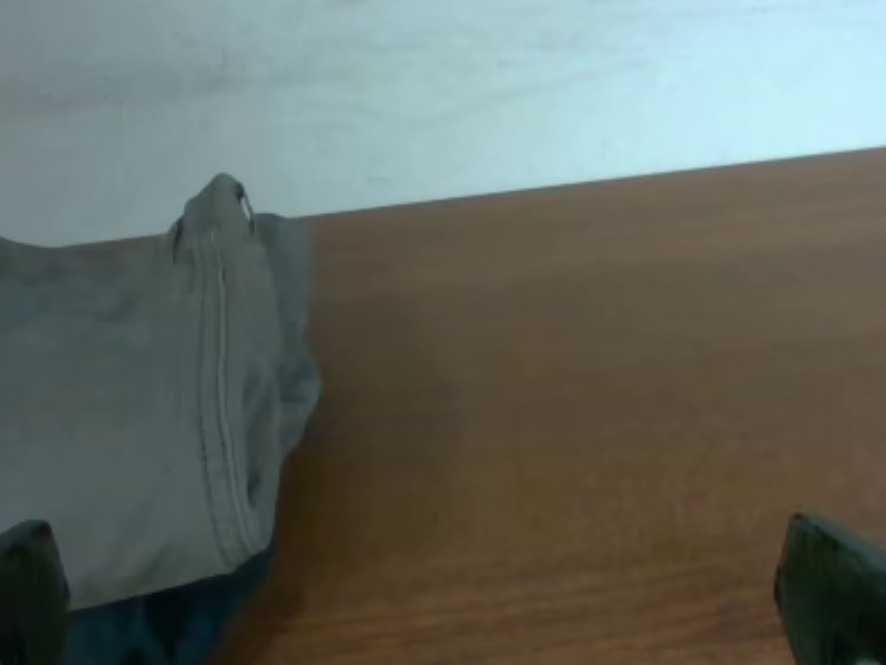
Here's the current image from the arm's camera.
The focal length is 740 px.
Q: how far to the grey cloth located at (3,382) from the fingertips
(in centimeters)
A: 25.4 cm.
Q: how far to the dark garment located at (139,638) from the fingertips
(in centimeters)
A: 19.2 cm.
